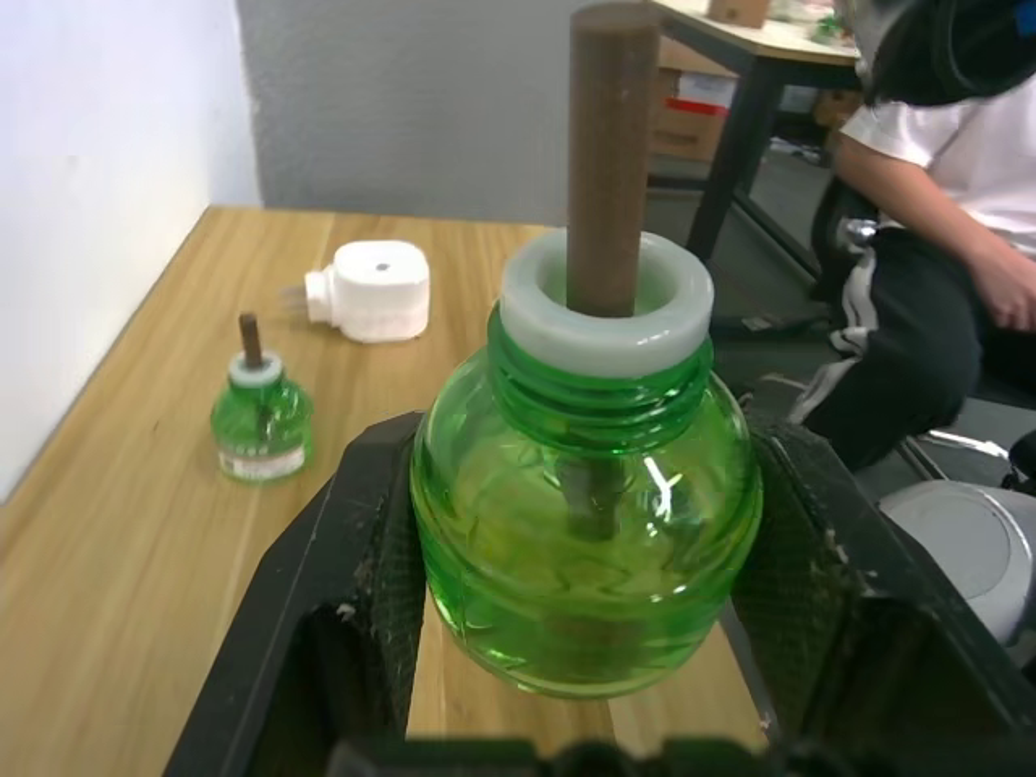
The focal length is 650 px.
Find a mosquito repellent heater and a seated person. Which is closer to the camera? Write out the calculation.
Mosquito repellent heater: at (369, 288), depth ≈ 36.2 cm
Seated person: at (957, 212), depth ≈ 90.2 cm
Comparison: 36.2 < 90.2
Closer: mosquito repellent heater
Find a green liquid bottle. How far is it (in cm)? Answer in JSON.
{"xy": [585, 504], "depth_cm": 6.9}
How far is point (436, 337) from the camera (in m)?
0.40
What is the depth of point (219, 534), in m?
0.27
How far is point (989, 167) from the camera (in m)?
0.89
